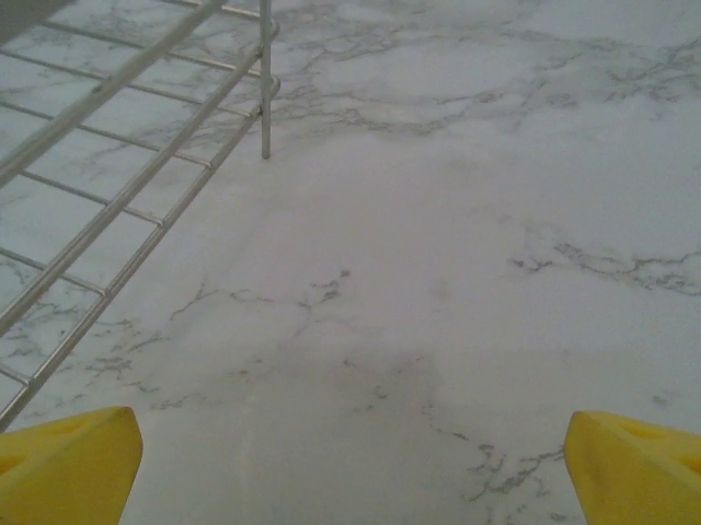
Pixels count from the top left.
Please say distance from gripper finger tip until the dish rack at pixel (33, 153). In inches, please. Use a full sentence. The straight-line distance between the gripper tips and the dish rack is 3.7 in.
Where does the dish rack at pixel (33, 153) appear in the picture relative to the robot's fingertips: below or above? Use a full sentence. The dish rack at pixel (33, 153) appears above the robot's fingertips in the picture.
